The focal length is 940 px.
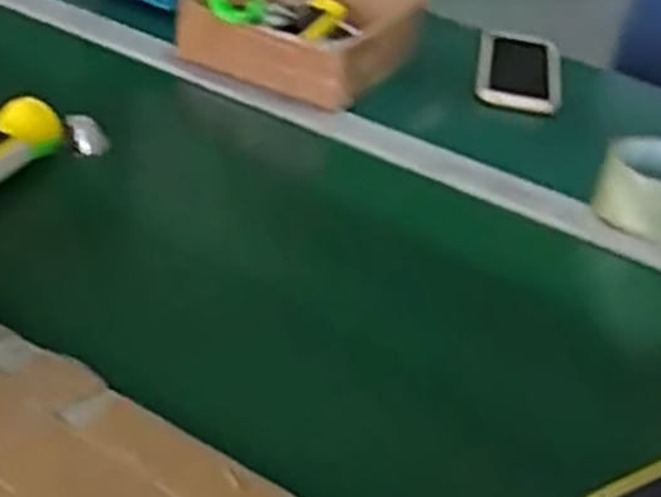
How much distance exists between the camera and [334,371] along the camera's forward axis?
0.99 metres

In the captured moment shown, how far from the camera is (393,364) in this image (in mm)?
1002

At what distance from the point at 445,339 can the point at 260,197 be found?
25.1 cm

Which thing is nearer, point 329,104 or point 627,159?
point 627,159

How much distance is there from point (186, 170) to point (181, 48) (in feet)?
0.50

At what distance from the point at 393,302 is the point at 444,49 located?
0.944 ft

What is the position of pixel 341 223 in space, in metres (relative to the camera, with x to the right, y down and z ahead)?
(0.010, -0.024, 0.939)

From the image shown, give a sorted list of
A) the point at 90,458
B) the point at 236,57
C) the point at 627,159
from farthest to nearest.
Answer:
the point at 236,57 → the point at 627,159 → the point at 90,458

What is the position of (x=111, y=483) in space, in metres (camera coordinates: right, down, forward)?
(-0.134, 0.144, 0.557)

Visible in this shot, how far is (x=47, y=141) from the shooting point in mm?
832

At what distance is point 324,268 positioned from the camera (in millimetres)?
950

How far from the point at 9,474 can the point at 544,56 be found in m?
0.80

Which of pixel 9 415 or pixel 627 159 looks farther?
pixel 627 159

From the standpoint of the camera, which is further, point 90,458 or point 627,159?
point 627,159

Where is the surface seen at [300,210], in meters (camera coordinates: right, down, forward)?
(-0.031, -0.037, 0.932)

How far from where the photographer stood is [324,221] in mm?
937

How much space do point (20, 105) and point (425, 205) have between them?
39.5cm

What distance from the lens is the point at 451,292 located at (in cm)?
98.6

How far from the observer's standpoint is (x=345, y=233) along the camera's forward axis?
94.3cm

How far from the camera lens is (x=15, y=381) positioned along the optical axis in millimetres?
608

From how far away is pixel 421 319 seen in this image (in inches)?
39.14

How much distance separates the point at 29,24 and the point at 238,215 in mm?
340

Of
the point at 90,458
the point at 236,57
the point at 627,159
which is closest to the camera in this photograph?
the point at 90,458
